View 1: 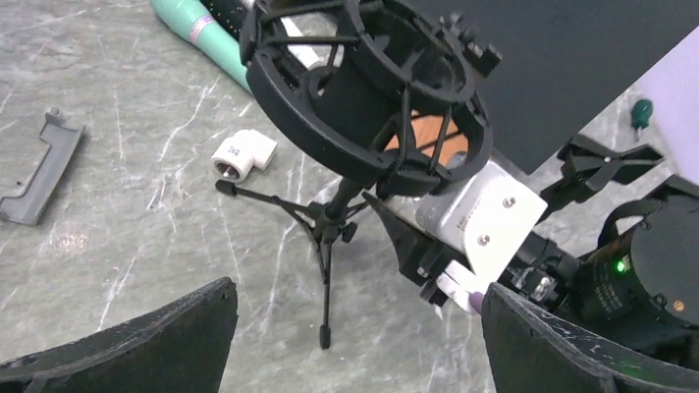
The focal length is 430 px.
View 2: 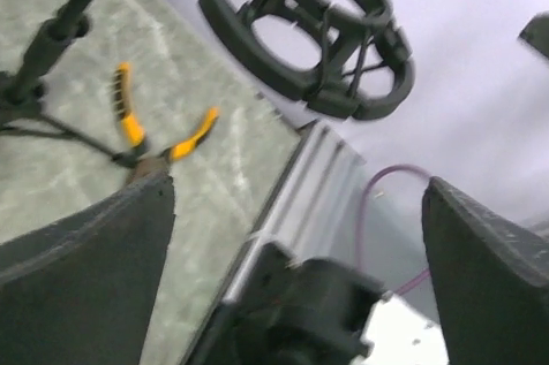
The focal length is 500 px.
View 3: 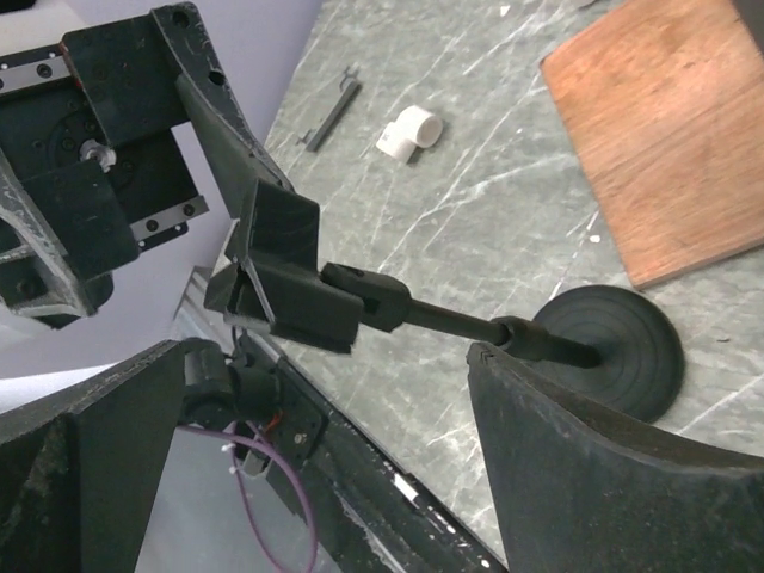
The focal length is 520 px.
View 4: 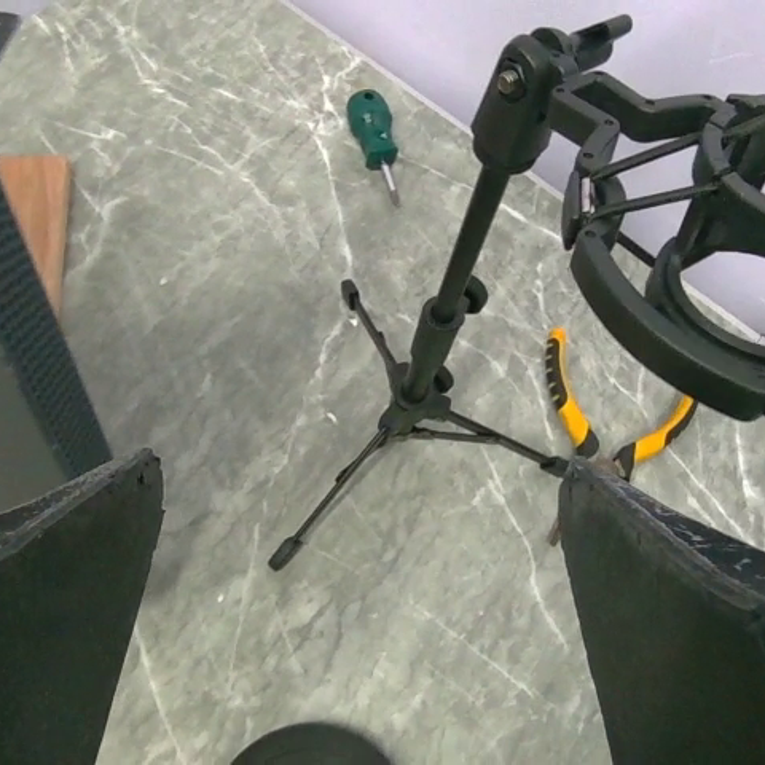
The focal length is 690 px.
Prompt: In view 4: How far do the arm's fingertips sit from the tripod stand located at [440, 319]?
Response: 16.8 cm.

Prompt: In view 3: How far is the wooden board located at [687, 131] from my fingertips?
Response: 34.3 cm.

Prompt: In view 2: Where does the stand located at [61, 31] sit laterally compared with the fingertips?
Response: Left by 14.1 cm.

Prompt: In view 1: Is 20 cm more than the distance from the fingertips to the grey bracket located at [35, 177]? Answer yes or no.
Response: No.

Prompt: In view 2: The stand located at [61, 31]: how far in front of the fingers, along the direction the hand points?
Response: 13.6 cm.

